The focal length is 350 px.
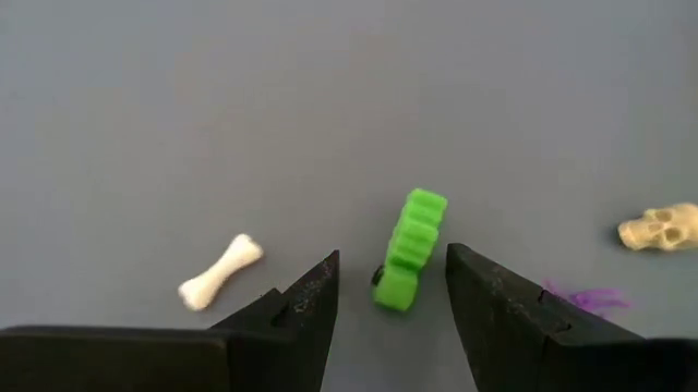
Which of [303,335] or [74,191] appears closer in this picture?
[303,335]

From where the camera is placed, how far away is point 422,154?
0.415 ft

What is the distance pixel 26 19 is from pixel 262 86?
0.335 feet

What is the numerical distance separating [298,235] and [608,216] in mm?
106

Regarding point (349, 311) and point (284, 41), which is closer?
point (349, 311)

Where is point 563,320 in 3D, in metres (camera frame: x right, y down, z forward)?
(0.037, 0.021, 0.061)

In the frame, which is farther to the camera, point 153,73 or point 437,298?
point 153,73

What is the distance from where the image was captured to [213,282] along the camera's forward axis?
102 millimetres

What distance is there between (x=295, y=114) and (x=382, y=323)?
0.258 ft

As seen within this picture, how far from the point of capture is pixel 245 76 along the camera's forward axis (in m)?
0.14

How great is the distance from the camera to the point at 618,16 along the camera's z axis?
15.7 centimetres

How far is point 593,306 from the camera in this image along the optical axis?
11.0cm

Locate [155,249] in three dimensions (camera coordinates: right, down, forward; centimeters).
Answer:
(-6.2, 1.6, 11.0)

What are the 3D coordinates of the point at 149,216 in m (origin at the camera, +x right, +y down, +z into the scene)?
(-0.065, 0.005, 0.114)

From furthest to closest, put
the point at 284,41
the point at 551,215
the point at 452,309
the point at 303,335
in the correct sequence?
1. the point at 284,41
2. the point at 551,215
3. the point at 452,309
4. the point at 303,335

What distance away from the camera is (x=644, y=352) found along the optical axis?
3.9 cm

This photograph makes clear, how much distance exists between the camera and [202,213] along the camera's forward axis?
115mm

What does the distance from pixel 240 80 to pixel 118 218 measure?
0.07 metres

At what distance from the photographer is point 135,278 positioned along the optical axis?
0.11 m

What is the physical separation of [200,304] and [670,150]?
174mm

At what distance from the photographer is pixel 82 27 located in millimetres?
142

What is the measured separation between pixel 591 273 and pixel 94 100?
184mm

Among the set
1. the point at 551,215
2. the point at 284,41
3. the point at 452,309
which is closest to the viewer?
the point at 452,309
